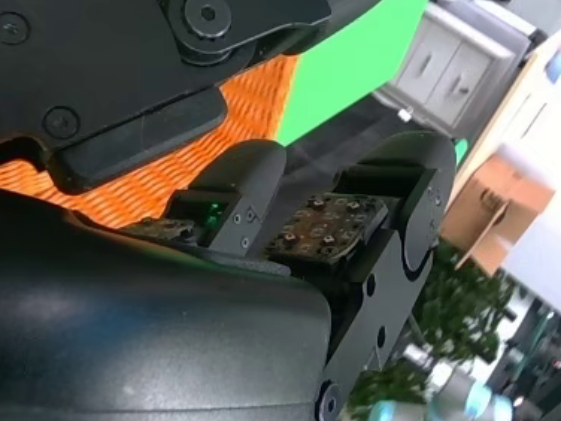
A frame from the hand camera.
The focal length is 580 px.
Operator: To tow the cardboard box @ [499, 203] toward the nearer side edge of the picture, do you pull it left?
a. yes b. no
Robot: b. no
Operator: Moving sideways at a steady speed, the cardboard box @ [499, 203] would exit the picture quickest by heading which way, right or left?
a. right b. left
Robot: a. right
